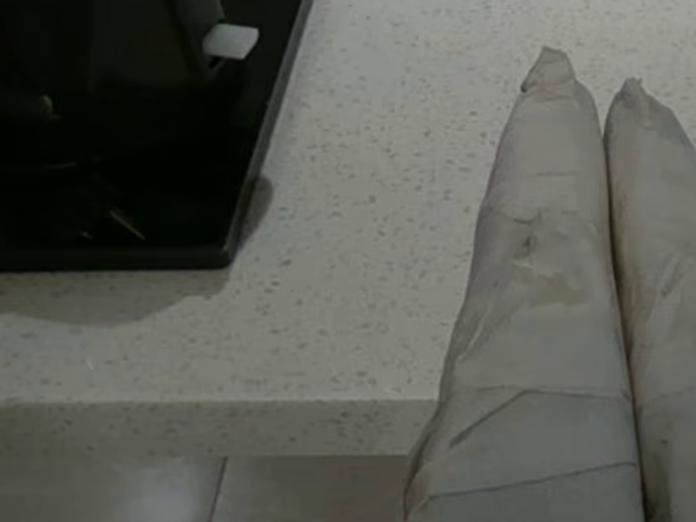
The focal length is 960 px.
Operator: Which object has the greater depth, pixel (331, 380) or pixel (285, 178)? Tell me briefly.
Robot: I'd go with pixel (285, 178).
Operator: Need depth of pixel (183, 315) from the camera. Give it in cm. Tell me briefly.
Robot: 38.8 cm or so.
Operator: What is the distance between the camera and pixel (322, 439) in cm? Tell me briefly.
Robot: Approximately 36.2 cm.
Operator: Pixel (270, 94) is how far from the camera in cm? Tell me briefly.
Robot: Roughly 45.1 cm.
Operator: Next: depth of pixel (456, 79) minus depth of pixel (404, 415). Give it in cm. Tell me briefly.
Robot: It's 10.7 cm deeper.
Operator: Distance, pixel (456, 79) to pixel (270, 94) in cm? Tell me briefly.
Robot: Straight line: 8.7 cm.
